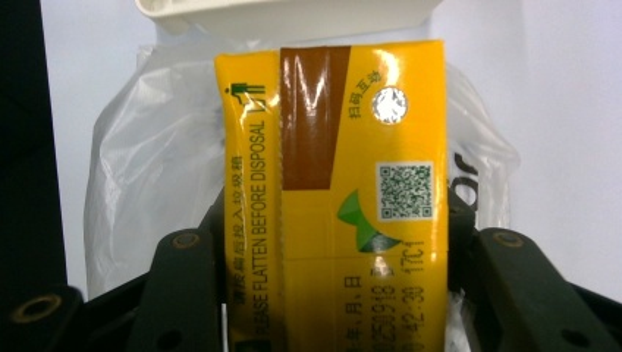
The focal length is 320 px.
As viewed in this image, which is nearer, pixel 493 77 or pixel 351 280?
pixel 351 280

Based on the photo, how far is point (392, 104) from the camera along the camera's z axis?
0.07 meters

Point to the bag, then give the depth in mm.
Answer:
[140,169], 174 mm

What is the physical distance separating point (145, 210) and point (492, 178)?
19.1 cm

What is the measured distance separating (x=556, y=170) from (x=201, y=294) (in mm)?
264

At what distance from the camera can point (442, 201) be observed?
0.07m

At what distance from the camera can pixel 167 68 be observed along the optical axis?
168mm

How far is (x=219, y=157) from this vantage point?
223 millimetres

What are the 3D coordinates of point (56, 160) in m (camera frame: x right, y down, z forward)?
(-0.192, -0.012, 0.239)

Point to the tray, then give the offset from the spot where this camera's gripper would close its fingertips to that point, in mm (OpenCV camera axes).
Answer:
[294, 15], offset (-18, -101, 69)

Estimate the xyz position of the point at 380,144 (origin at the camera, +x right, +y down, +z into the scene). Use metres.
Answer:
(0.015, -0.007, 0.067)

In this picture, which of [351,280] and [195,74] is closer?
[351,280]

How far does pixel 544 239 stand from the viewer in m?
0.23

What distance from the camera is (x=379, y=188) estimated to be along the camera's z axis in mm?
67

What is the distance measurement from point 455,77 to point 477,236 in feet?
0.39

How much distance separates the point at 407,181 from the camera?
2.65 inches

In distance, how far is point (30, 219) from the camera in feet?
1.19

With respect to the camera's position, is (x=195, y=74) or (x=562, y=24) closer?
(x=195, y=74)

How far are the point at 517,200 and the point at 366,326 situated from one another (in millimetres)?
213

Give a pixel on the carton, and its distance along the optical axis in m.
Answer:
(333, 198), 0.067 m
